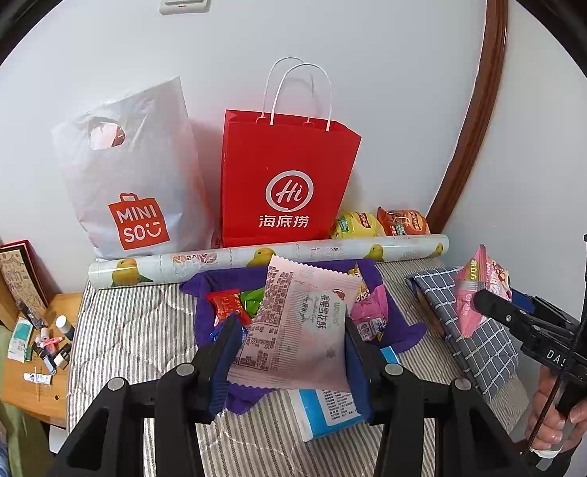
The 3D distance between point (x=340, y=327) and the pink packet at (x=368, y=314) comes to 286 mm.
A straight line from the red wrapped sweet at (x=227, y=304) to the white Miniso bag at (x=134, y=176) would be 234 mm long.
The estimated depth of point (x=327, y=370) from the camera is 90 mm.
The camera's distance to the red wrapped sweet at (x=227, y=304) is greater than its distance to the white Miniso bag at (x=134, y=176) by 65 mm.
The actual distance between the purple fabric bin at (x=391, y=326) and point (x=176, y=345) is close to 365 mm.
